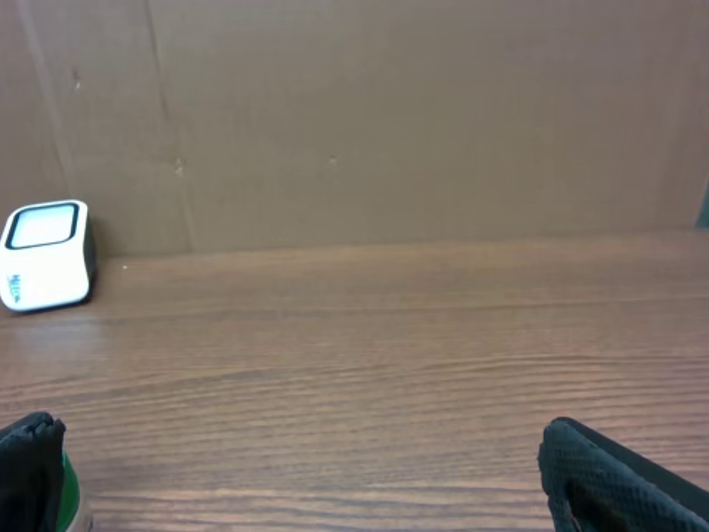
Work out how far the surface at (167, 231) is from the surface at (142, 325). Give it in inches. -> 7.4 in
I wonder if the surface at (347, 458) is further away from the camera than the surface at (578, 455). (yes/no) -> yes
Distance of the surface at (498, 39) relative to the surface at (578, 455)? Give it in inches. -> 21.8 in
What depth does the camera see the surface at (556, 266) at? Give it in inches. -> 22.6 in
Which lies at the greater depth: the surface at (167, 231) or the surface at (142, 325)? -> the surface at (167, 231)
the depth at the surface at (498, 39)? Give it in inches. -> 21.5 in
